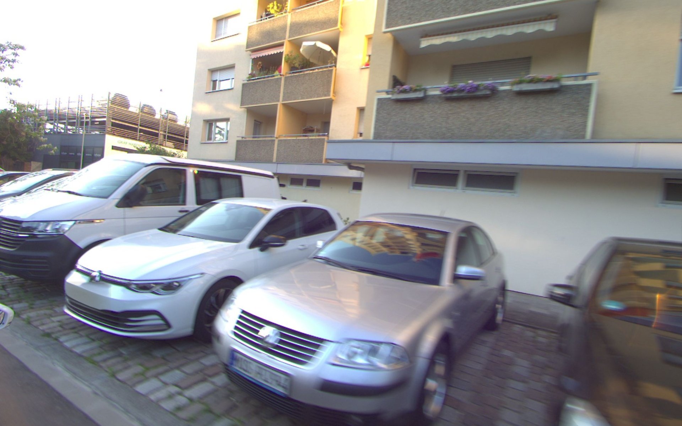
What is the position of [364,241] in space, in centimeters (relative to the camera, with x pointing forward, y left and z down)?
(460, -29, 24)

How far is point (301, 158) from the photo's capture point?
49.8 feet

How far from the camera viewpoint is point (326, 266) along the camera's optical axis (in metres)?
3.36

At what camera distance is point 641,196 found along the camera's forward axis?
6.40 m

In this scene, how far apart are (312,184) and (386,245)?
13.1 metres

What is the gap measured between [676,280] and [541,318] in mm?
2182

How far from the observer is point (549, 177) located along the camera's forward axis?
7169 millimetres

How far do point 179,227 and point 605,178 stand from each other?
7537mm

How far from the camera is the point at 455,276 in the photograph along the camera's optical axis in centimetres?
305

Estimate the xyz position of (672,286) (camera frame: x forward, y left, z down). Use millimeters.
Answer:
(3699, -3478, 649)

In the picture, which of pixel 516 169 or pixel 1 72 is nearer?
pixel 516 169

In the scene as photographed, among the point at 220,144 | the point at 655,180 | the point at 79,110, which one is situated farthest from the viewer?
the point at 79,110

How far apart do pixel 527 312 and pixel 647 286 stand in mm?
2839

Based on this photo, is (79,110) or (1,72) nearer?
(1,72)

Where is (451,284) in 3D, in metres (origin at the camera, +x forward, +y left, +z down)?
(2.97, -0.92, 0.51)

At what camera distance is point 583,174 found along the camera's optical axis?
6861 mm

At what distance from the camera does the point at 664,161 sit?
223 inches

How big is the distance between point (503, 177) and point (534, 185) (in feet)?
2.09

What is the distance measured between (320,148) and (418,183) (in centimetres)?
690

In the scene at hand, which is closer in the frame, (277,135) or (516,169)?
(516,169)

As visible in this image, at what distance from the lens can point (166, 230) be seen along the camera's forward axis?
15.6 ft

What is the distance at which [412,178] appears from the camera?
867 cm

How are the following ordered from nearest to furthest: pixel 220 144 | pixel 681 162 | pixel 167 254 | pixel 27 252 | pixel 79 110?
pixel 167 254 < pixel 27 252 < pixel 681 162 < pixel 220 144 < pixel 79 110
